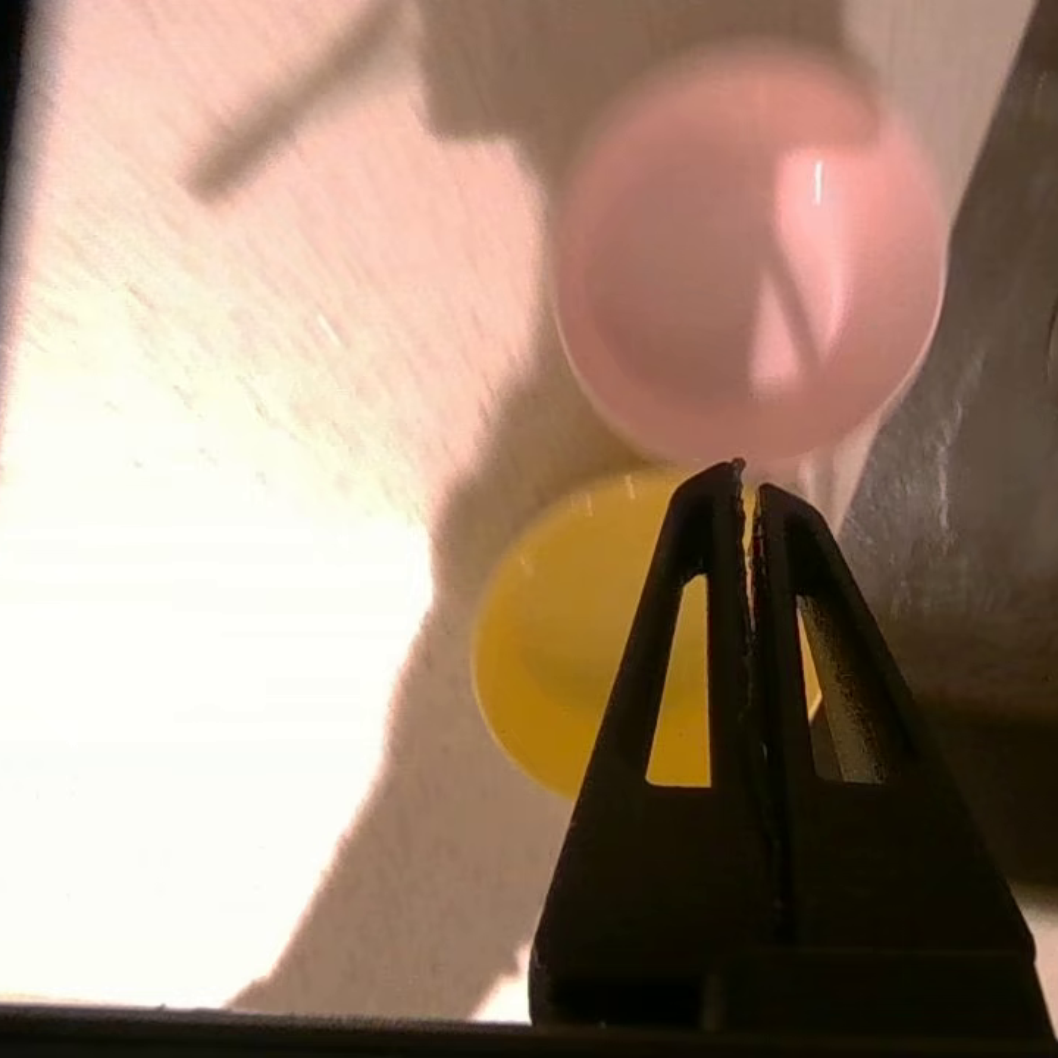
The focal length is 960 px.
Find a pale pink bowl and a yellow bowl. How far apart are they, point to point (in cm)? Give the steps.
Pale pink bowl: at (750, 259), depth: about 33.3 cm
Yellow bowl: at (573, 567), depth: about 34.1 cm
Difference across the image: about 12.4 cm
Depth difference = 34.1 - 33.3 = 0.8 cm
Total distance = sqrt(difference across the image^2 + depth difference^2) = sqrt(12.4^2 + 0.8^2) = 12.4 cm
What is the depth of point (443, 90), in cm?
29.9
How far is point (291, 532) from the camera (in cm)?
33.3
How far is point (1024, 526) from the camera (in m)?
0.64
